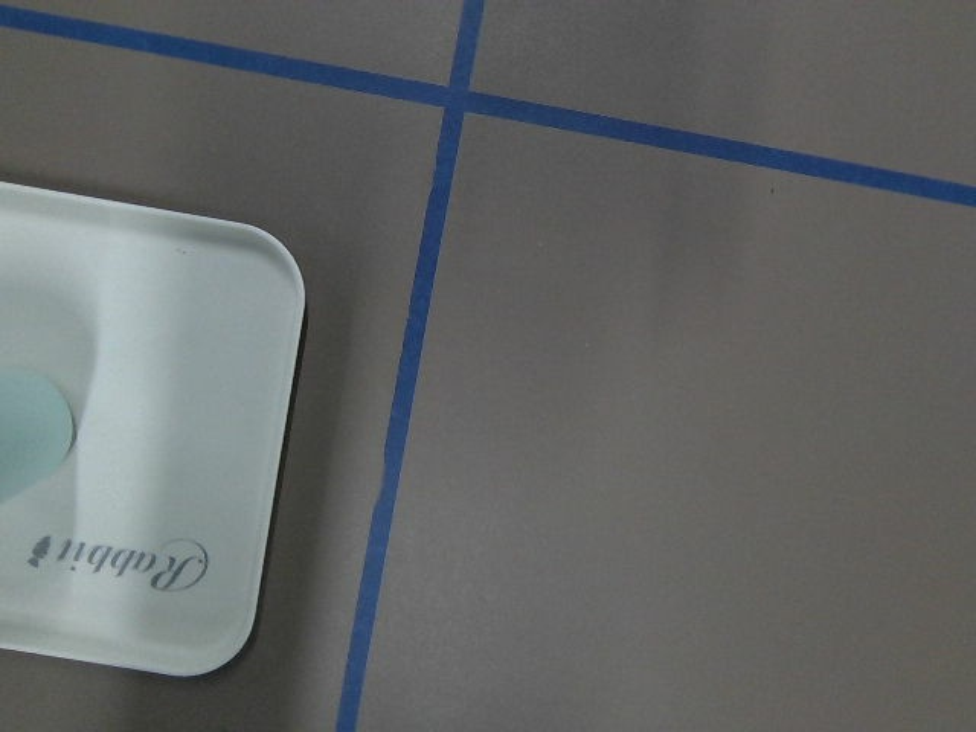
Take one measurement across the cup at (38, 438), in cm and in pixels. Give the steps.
True size ≈ 5.4 cm
Endpoints: (38, 374), (38, 482)
Size in pixels = 482 - 374 = 108 px
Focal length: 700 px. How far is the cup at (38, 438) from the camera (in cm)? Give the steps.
Depth = focal length × true size / size in pixels = 700 × 5.4 / 108 = 35.0 cm
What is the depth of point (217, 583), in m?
0.356
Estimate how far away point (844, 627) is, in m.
0.369
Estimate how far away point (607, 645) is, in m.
0.366
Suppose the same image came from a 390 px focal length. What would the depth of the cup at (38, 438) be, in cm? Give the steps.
Depth = focal length × true size / size in pixels = 390 × 5.4 / 108 = 19.5 cm
